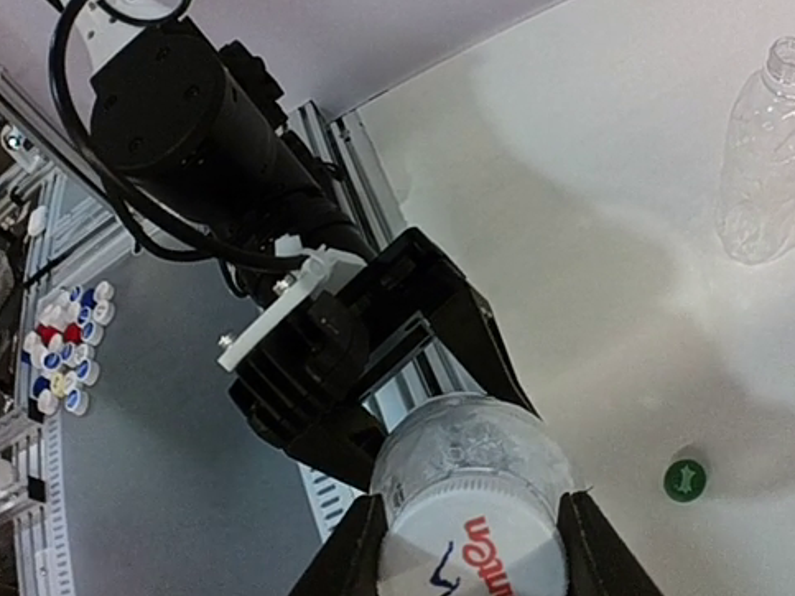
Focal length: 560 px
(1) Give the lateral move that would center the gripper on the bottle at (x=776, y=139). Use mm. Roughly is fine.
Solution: 183 millimeters to the right
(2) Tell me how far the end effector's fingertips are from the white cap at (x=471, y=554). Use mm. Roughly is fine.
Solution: 17 millimeters
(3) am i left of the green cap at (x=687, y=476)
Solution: yes
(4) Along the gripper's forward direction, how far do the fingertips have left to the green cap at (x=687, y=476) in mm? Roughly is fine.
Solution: 173 millimeters
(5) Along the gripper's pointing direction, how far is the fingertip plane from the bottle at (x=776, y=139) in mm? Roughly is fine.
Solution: 226 millimeters
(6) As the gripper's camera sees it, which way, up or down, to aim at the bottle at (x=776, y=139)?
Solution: up
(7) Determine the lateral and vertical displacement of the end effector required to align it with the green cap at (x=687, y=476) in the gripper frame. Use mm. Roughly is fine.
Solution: 151 millimeters to the right; 205 millimeters down
